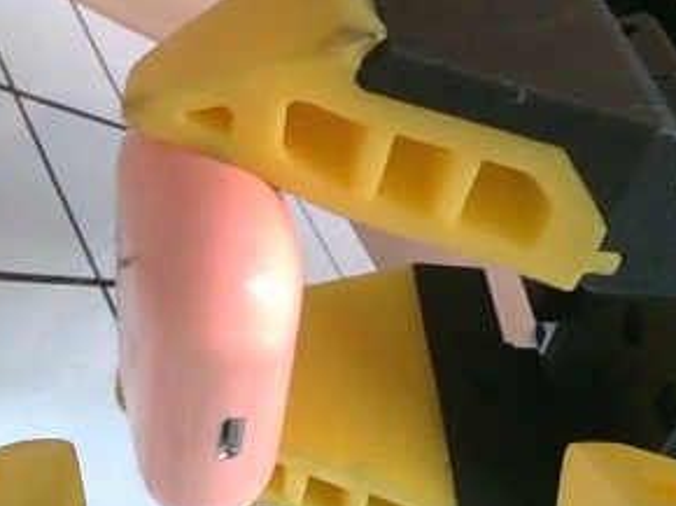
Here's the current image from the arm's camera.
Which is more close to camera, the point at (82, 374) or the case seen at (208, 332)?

That would be the case seen at (208, 332).

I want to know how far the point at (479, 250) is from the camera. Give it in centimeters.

The camera is 11.7 cm from the point at (479, 250).

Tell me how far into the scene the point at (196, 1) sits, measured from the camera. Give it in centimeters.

Around 65.2 cm.

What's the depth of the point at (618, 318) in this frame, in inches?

6.1 in or so.

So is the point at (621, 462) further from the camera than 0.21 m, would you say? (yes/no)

No

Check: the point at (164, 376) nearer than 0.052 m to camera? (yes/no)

No

